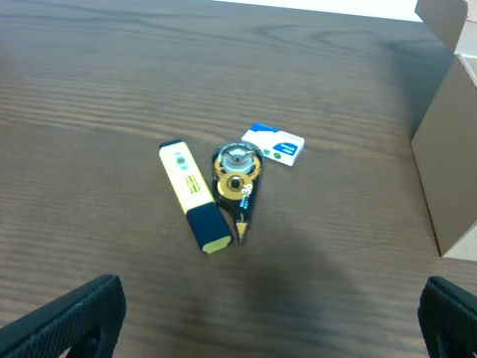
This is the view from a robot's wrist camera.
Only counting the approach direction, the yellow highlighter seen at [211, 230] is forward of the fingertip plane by 12.4 cm.
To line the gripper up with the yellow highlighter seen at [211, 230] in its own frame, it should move 4.2 cm to the left and 6.5 cm down.
